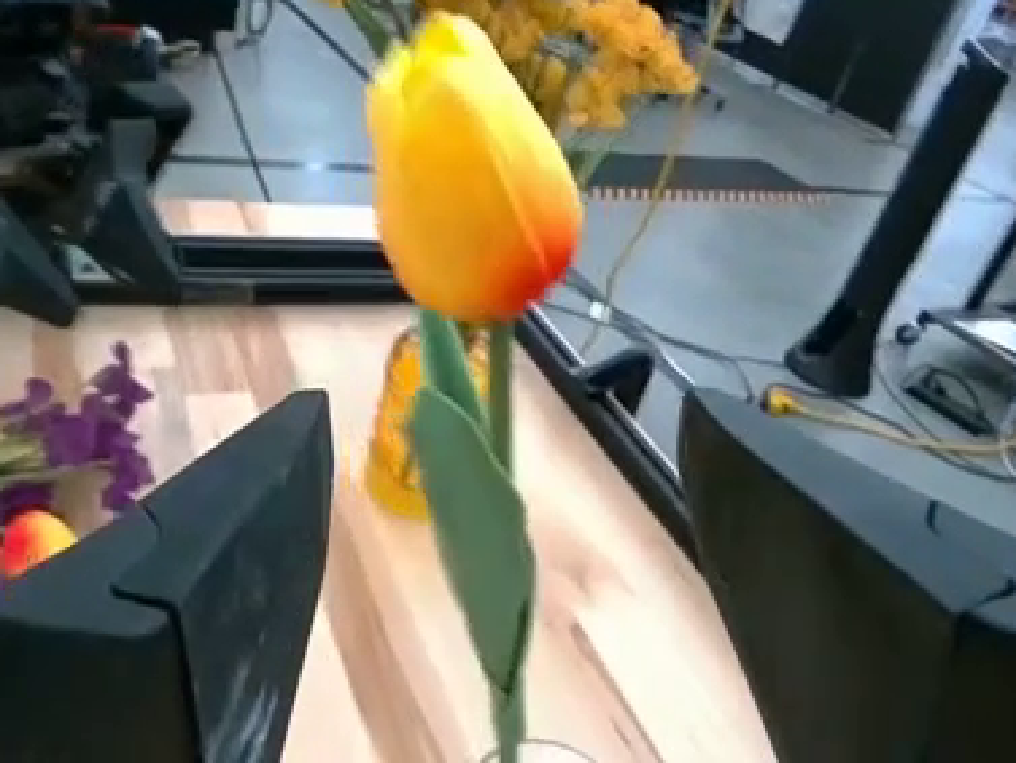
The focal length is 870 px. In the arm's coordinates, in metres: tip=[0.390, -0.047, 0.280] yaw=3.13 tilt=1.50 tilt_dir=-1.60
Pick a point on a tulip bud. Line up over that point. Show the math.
Tulip bud: pixel (470, 171)
Where the gripper would land: below the picture
Gap right in the picture ≈ -0.009 m
Gap up in the picture ≈ 0.029 m
Picture right, in the arm's axes = (cos(yaw), sin(yaw)) = (cos(3.13), sin(3.13)) = (-1.000, 0.012)
Picture up, in the arm's axes = (-sin(yaw), cos(yaw)) = (-0.012, -1.000)
Move = gap right × picture right + gap up × picture up = -0.009 × (-1.000, 0.012) + 0.029 × (-0.012, -1.000) = (0.009, -0.029) m
Target = tip + move = (0.390, -0.047) + (0.009, -0.029) = (0.399, -0.076) m
Length of the move = √(0.009² + (-0.029)²) = 0.030 m
Lined up already (within 0.02 m)? 0.030 ≥ 0.02, so no
